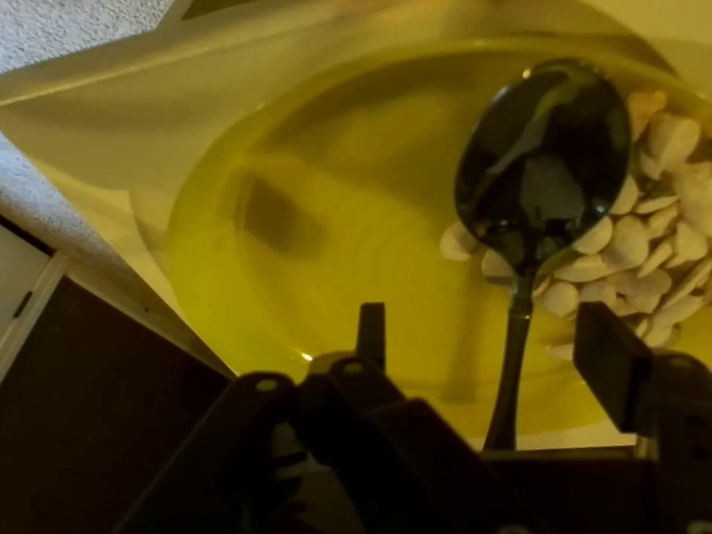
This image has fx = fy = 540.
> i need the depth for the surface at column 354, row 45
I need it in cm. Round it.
13 centimetres or so.
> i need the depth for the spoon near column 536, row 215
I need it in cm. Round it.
14 centimetres or so.
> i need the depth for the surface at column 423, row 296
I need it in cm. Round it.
20 centimetres or so.
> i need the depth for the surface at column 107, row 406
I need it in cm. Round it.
205 centimetres or so.
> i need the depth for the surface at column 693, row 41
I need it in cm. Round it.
12 centimetres or so.
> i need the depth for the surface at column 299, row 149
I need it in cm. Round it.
15 centimetres or so.
